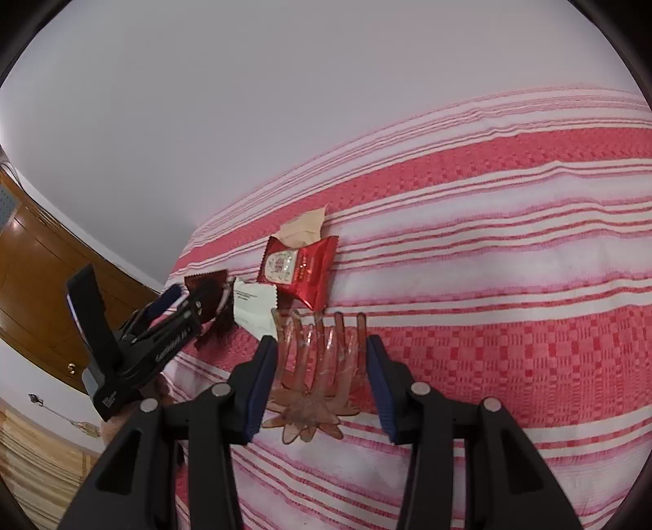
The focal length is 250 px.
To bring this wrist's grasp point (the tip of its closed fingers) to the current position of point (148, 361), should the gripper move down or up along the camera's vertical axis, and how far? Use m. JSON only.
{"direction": "down", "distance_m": 0.030}

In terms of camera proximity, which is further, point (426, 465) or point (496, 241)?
point (496, 241)

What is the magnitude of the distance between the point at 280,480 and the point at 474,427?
0.127 metres

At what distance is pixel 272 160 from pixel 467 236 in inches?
13.95

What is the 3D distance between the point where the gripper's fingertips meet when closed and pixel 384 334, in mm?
38

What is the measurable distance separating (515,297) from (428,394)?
75 millimetres

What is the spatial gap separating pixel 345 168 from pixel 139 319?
298mm

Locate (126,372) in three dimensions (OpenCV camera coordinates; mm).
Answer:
(-148, 73, 139)

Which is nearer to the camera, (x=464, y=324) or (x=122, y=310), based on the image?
(x=464, y=324)

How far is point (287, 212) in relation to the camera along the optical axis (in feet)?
1.018

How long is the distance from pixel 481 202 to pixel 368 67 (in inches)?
8.62

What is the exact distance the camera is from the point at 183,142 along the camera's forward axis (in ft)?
1.233

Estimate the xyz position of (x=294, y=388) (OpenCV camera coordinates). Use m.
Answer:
(-0.013, 0.057, 0.120)

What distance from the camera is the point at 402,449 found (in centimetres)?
9.7

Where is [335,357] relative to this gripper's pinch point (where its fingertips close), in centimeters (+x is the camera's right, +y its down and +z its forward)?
(0.7, 0.5, -0.6)

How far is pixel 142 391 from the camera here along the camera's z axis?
0.155 m

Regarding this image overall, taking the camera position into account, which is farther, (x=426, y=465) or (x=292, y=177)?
(x=292, y=177)

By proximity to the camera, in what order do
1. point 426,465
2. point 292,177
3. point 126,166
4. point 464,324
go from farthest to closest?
point 126,166, point 292,177, point 464,324, point 426,465

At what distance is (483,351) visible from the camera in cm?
9.9

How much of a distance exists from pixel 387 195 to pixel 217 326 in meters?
0.231

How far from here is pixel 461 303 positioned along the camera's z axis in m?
0.119

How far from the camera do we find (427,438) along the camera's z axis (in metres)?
0.055

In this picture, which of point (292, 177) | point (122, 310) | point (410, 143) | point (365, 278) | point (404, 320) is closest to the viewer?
point (404, 320)

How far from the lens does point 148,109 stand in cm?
30.2

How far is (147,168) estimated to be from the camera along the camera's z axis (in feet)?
1.502

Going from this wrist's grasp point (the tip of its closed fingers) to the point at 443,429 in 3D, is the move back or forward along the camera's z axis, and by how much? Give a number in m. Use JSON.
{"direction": "back", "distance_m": 0.072}

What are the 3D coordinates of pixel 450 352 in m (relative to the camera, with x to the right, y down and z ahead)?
(0.066, 0.038, 0.110)
